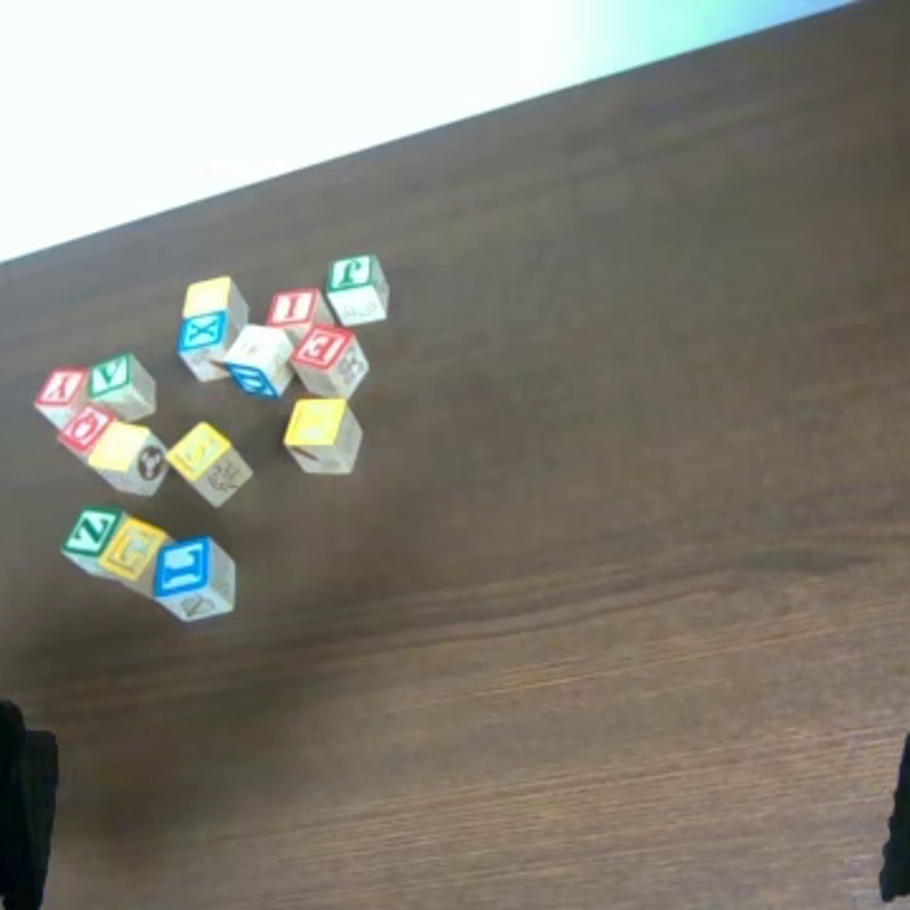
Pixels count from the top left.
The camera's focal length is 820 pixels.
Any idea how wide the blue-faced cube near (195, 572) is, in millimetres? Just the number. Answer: 39
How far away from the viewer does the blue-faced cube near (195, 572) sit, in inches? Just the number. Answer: 16.4
